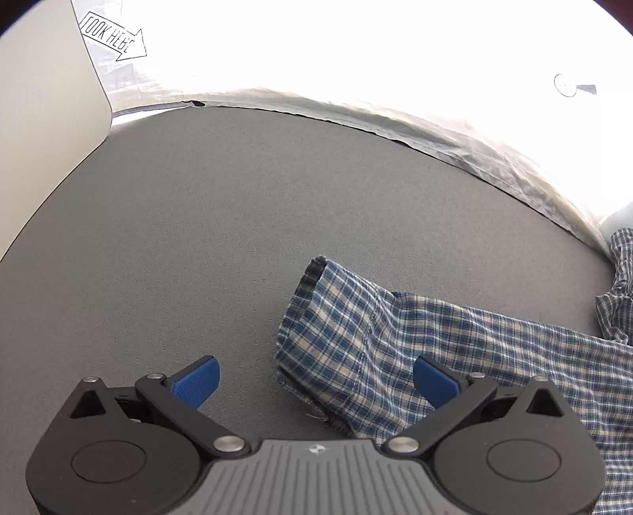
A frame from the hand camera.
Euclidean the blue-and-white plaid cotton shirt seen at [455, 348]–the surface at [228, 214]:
17.7 cm.
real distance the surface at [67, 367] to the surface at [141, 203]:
14.5 cm.
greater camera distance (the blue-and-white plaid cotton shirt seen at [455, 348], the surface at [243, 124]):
The surface at [243, 124].
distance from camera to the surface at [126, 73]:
27.3 cm.
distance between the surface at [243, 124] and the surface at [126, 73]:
23.0 cm.
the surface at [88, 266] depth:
18.4 cm.
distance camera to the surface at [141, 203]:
21.5 cm.
